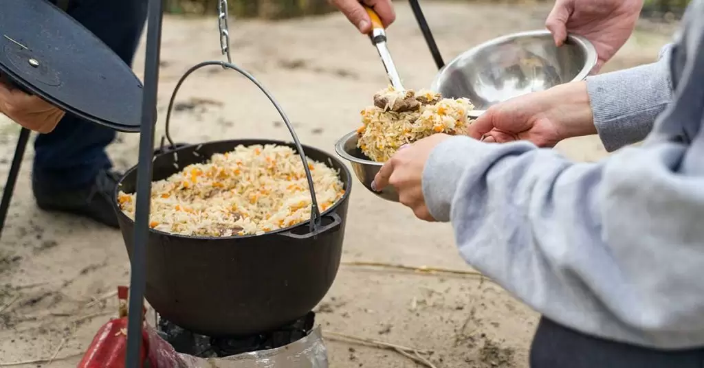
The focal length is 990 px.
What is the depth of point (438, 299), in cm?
162.8
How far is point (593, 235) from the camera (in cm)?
95.2
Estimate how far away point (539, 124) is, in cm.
124.3
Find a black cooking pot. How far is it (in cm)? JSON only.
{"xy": [237, 261], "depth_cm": 119.8}
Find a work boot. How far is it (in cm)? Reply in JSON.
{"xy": [82, 199], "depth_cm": 183.4}
